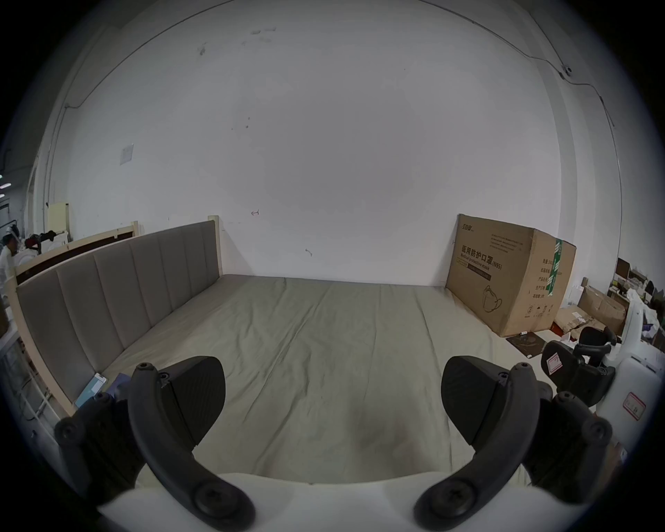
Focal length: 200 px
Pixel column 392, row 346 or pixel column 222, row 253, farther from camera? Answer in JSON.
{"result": "pixel column 222, row 253"}
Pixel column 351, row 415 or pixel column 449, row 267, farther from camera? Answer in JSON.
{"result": "pixel column 449, row 267"}
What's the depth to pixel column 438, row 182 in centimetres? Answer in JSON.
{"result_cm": 101.5}
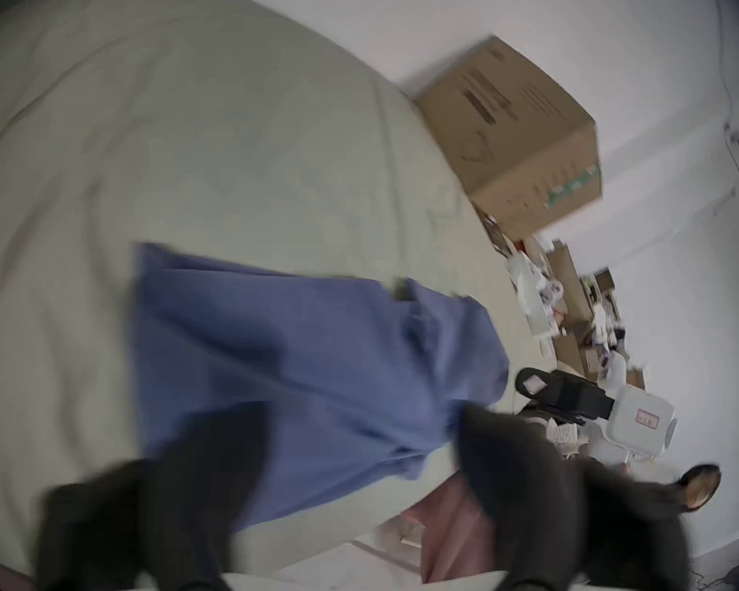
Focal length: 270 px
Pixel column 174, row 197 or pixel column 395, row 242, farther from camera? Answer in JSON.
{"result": "pixel column 395, row 242"}
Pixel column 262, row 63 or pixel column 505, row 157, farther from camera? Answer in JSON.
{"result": "pixel column 505, row 157"}
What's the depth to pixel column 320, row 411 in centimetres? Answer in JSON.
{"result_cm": 17.0}
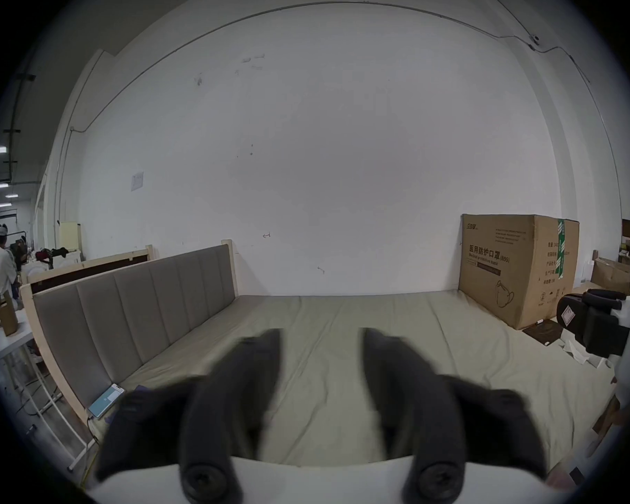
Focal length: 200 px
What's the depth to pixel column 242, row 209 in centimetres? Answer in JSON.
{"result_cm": 120.7}
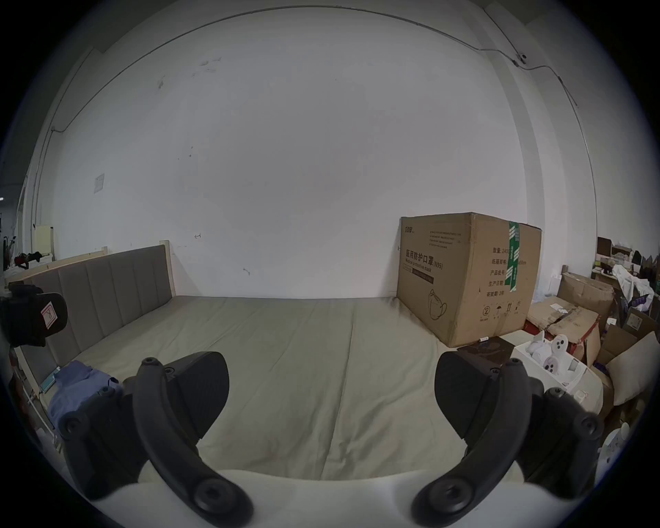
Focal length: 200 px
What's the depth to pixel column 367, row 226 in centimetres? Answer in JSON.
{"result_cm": 111.0}
